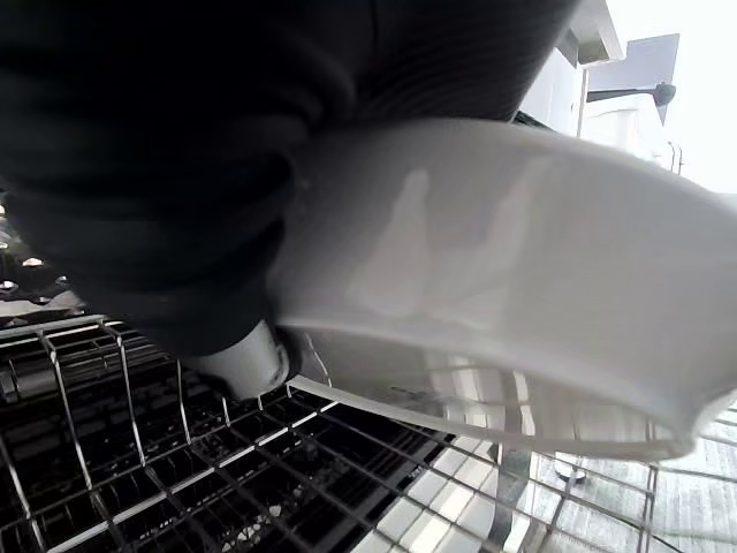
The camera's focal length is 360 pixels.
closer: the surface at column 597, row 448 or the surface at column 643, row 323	surface at column 643, row 323
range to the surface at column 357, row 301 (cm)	7
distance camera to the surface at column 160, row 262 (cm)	5
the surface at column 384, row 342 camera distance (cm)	8
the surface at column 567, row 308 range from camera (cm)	7
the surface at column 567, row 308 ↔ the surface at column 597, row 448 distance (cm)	9
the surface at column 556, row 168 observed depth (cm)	6
